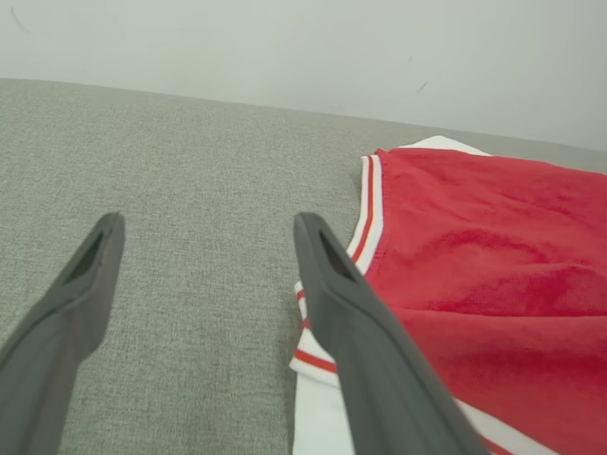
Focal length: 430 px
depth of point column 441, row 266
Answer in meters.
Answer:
0.259 m
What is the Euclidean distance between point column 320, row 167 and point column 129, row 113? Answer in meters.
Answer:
0.172 m
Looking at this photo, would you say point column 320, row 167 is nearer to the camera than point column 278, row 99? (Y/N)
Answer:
Y
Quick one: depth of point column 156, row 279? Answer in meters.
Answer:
0.206 m
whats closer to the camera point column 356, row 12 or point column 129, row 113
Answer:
point column 129, row 113
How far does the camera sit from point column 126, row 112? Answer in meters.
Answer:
0.345 m
